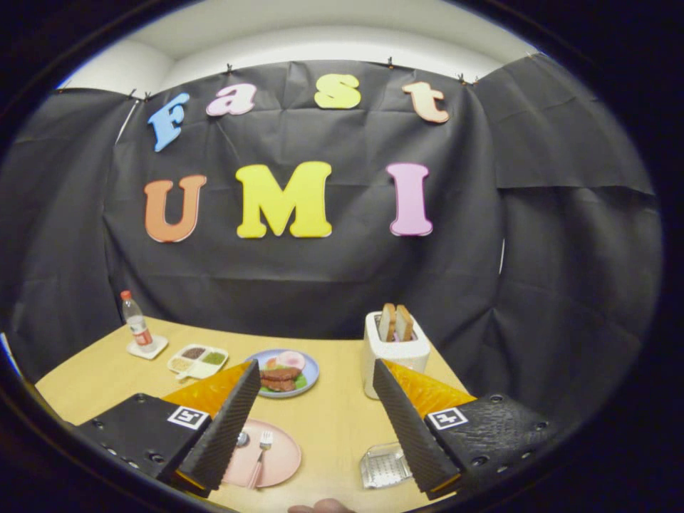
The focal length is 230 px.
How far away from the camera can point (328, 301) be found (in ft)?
2.631

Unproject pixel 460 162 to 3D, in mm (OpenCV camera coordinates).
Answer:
(512, -460, 803)

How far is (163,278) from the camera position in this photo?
728 mm

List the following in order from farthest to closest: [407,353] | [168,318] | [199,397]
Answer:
[168,318] > [407,353] > [199,397]

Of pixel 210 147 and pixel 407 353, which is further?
pixel 210 147

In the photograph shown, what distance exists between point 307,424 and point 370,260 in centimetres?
62.2

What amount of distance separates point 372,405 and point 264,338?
43.1cm

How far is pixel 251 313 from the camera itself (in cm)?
77.9

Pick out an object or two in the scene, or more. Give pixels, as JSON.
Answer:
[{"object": "pink plate", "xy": [284, 459]}]

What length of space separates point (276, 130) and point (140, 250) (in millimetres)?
817

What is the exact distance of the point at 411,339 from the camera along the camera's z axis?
46.5 cm

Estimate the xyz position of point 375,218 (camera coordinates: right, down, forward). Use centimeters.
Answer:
(11.9, -15.5, 80.4)

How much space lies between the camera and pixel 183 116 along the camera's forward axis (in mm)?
670

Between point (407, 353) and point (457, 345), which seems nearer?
point (407, 353)

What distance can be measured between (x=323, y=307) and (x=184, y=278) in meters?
0.564

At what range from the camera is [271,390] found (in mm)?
401

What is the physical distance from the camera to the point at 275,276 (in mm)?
784

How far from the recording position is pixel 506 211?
753mm
